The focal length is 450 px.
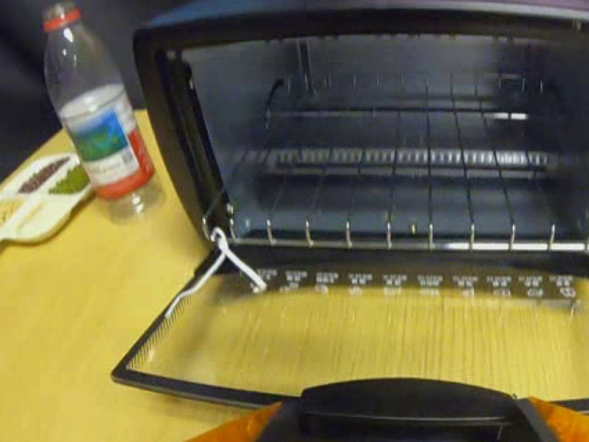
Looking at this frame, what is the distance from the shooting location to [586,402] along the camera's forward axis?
191 millimetres

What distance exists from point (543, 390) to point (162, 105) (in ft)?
0.95

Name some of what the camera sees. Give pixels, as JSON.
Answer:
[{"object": "door handle", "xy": [406, 408]}]

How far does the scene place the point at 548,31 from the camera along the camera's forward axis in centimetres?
15.6

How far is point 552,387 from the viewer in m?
0.21

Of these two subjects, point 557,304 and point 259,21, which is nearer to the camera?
point 259,21

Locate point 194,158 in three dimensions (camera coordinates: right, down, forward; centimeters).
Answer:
(-6.3, -4.3, 27.2)

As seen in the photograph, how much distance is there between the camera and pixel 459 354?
0.833ft

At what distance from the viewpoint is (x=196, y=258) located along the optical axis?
0.36 metres

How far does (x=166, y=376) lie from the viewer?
0.29 m

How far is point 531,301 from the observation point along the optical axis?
0.27 meters

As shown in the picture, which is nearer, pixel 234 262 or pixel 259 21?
pixel 259 21

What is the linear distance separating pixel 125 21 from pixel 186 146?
0.49 metres

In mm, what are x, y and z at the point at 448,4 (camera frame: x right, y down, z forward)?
(60, -108, 163)

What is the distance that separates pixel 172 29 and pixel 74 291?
28.7cm

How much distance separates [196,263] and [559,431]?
0.30m

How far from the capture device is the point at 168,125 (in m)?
0.25
